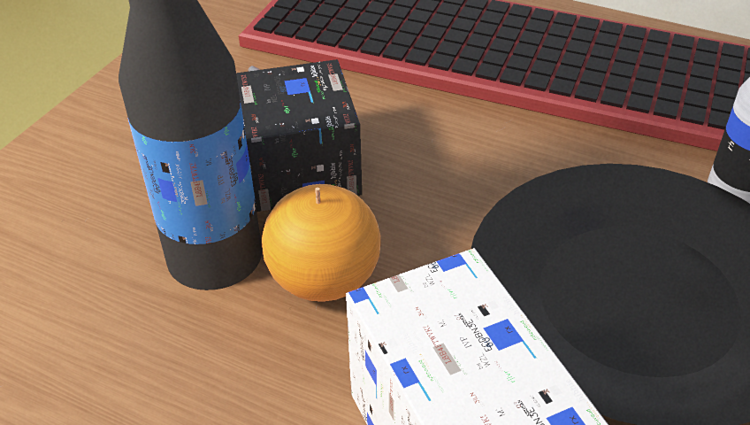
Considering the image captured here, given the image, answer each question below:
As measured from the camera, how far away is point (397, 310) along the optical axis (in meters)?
0.395

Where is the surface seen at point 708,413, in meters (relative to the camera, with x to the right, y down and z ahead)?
(0.169, 0.101, 0.431)

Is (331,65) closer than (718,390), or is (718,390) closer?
(718,390)

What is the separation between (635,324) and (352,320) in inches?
7.09

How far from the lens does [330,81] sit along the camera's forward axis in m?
0.567

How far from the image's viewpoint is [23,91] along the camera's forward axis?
77.22 inches

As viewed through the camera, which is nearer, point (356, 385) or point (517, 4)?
point (356, 385)

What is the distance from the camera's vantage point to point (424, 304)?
397 mm

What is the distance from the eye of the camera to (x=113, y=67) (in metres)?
0.691

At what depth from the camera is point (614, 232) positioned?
543 mm

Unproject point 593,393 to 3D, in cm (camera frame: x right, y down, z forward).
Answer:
(11.3, 9.4, 44.2)

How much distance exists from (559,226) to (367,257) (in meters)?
0.137

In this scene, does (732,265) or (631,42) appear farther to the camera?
(631,42)

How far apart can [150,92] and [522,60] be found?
1.099ft

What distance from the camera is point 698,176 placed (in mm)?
587

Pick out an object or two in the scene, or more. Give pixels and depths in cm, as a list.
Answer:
- keyboard [522, 59]: 66.3 cm

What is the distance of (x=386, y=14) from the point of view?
714 mm

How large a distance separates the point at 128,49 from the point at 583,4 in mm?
465
